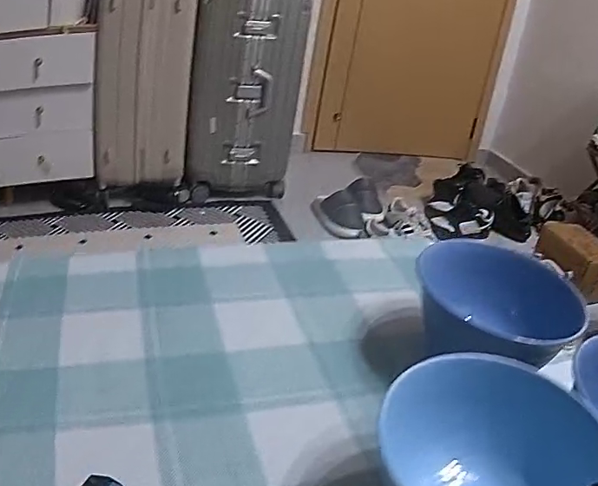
Which of the surface at x=523, y=51 and the surface at x=247, y=410 is the camera farther from? Answer in JSON.
=> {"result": "surface at x=523, y=51"}
What depth does the camera see the surface at x=377, y=116 at in feet? Answer in JSON.
=> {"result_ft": 7.6}
Quick one: the surface at x=522, y=16 nearer the lens than the surface at x=82, y=141? Answer in JSON.
=> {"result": false}
